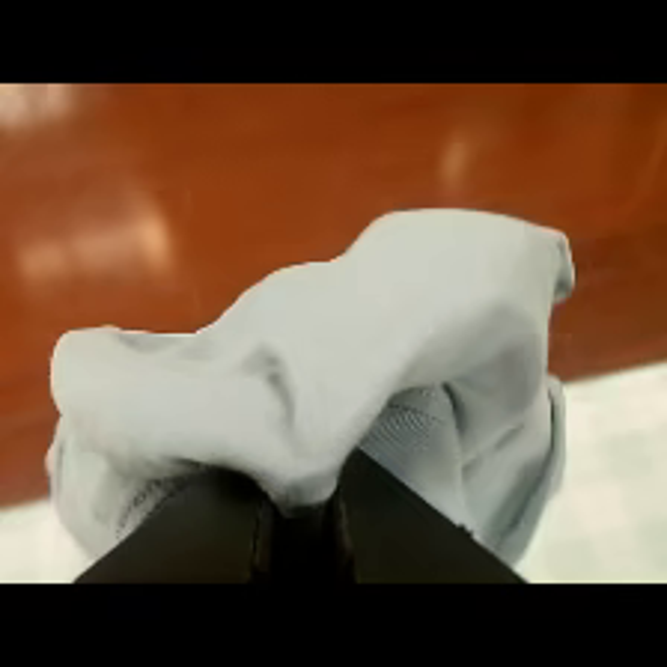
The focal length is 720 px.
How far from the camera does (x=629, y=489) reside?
60.2 centimetres

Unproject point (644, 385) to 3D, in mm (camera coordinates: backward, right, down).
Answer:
(-655, 305, 37)

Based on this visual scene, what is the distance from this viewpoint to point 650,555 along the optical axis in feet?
1.877

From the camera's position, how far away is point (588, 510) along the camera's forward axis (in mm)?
598

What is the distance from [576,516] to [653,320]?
0.220 metres

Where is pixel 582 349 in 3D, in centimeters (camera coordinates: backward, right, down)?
(-67.9, 25.7, 0.5)

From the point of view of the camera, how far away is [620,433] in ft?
2.074

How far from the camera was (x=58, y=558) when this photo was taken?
61.6cm

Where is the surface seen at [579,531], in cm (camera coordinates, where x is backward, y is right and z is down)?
(-58.9, 22.1, 15.4)

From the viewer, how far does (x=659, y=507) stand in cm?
59.2

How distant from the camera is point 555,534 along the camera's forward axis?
0.590 meters

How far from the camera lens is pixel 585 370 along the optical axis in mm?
667

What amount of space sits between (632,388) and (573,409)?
2.36 inches

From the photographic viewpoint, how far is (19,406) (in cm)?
70.4
